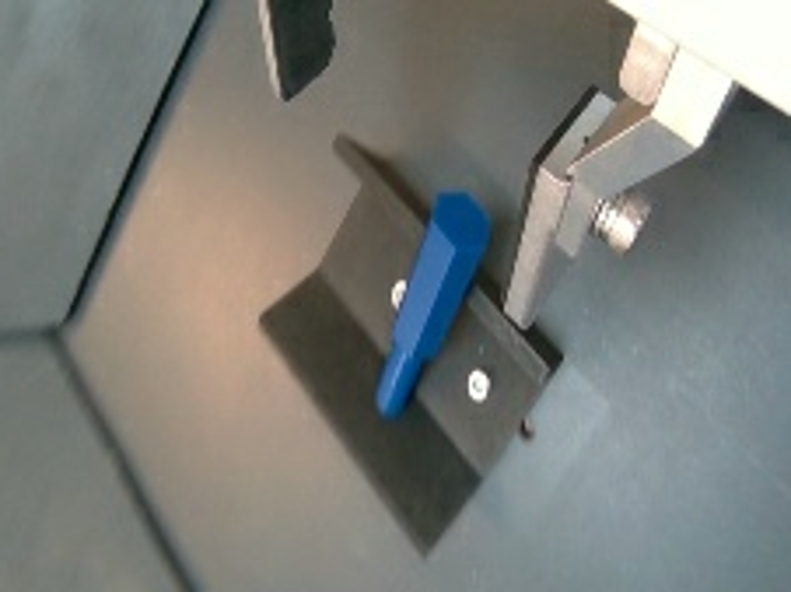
To fit around the blue peg located at [456, 239], the fingers should spread 2.0cm.
Physically, the blue peg located at [456, 239] is about 9.8cm in length.
